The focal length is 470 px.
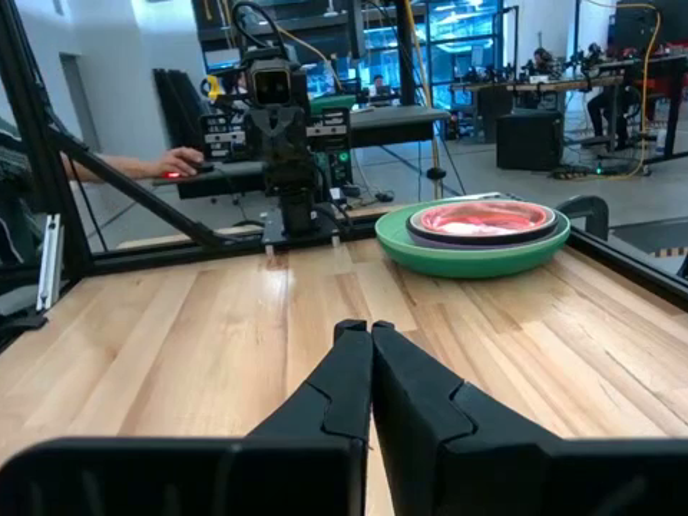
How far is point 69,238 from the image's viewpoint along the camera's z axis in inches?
27.72

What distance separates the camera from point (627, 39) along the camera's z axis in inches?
161.01

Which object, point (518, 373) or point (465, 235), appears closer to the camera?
point (518, 373)

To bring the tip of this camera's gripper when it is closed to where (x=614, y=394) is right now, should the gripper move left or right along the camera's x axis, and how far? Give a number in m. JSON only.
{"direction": "right", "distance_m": 0.197}

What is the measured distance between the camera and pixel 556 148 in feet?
15.247

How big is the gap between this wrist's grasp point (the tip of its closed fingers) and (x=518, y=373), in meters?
0.322

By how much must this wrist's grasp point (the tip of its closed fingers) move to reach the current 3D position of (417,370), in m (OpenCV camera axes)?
(0.005, 0.000, -0.028)

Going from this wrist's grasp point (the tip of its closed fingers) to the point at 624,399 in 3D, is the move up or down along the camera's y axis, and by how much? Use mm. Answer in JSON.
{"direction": "down", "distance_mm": 86}

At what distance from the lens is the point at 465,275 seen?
54.7 cm

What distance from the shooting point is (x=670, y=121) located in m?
4.280

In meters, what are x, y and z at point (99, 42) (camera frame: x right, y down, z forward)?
(-2.649, -2.337, 4.949)

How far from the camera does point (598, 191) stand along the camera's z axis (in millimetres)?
3932

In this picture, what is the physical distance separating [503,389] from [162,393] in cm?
29.5

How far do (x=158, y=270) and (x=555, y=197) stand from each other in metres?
3.811

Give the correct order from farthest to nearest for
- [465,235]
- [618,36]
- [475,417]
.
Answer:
[618,36], [465,235], [475,417]

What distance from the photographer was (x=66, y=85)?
4949 mm

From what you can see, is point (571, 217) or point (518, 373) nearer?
point (518, 373)

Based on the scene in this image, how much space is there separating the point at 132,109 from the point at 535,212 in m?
5.504

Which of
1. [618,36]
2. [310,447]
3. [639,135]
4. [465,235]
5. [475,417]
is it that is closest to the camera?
[310,447]

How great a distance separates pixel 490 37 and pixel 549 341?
5490 mm

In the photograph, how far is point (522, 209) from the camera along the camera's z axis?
62.7 centimetres

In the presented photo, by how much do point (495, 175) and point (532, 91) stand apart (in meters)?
0.941

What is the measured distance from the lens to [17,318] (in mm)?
587

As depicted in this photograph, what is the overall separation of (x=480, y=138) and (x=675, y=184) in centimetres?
227.6

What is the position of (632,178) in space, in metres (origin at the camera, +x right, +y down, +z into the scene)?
(2.565, -0.707, 4.182)

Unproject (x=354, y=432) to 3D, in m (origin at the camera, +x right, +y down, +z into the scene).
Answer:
(0.001, 0.023, 0.060)
